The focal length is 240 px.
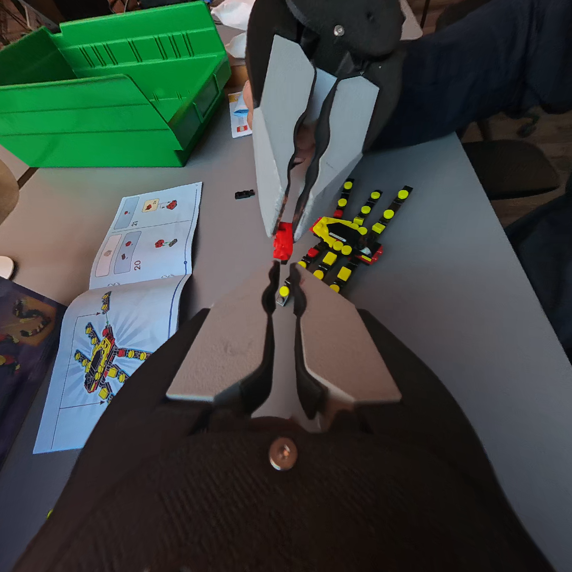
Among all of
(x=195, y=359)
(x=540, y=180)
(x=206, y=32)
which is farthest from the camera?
(x=206, y=32)

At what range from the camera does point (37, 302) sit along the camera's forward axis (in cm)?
19.2

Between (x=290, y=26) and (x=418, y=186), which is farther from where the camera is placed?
(x=418, y=186)

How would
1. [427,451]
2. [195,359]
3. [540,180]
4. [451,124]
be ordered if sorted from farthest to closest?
[540,180], [451,124], [195,359], [427,451]

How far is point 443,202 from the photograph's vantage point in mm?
229

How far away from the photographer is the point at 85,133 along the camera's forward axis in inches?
11.42

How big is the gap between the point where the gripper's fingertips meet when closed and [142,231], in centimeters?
19.4

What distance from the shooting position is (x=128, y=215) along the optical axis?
11.04 inches

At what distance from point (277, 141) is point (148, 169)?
28.5cm

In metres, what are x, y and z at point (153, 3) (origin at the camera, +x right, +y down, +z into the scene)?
(-0.348, -0.744, 0.632)

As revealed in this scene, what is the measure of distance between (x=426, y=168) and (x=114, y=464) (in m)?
0.321

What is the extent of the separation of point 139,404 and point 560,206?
311mm

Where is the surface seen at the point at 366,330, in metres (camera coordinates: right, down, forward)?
(0.029, 0.016, 0.085)

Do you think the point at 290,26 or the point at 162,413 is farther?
the point at 290,26

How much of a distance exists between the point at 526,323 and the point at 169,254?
29.4 cm

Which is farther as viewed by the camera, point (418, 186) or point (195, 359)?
point (418, 186)

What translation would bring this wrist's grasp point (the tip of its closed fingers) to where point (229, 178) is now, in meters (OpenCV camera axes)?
(-0.068, -0.115, 0.139)

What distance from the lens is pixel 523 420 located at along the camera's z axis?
0.463 ft

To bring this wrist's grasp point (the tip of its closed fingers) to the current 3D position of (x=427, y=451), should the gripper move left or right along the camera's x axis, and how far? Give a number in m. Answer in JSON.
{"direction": "right", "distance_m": 0.032}

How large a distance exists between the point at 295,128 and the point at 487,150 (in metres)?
0.334

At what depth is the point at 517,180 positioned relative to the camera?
0.951 feet

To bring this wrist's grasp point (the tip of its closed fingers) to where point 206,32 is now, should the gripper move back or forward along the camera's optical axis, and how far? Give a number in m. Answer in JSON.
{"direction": "forward", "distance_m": 0.186}

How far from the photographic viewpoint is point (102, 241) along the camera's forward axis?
10.49 inches

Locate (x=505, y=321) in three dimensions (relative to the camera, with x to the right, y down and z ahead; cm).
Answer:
(15.5, 2.5, 16.9)

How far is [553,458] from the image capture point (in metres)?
0.131

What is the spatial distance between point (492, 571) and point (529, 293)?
20.6cm

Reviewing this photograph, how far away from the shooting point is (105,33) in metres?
0.362
